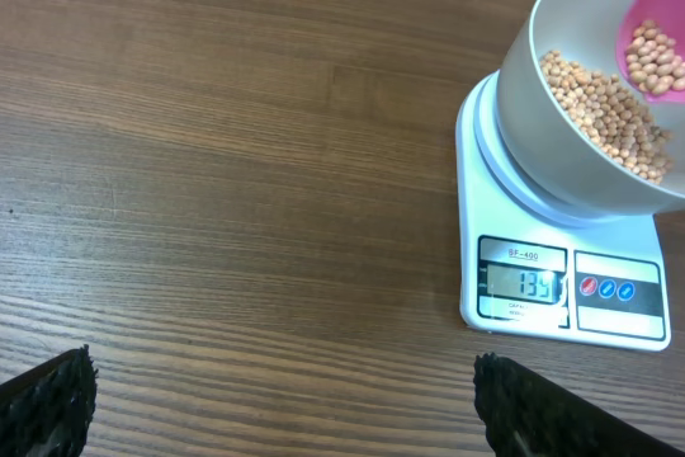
the pink scoop forward offset from the fingertips along the approach axis - 24.2 cm
the bowl seen at (x=571, y=26) left/right of gripper - right
Camera frame vertical offset sign from the tool axis for the bowl seen at (x=571, y=26) - up
gripper approach distance the scale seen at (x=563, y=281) - 16.6 cm
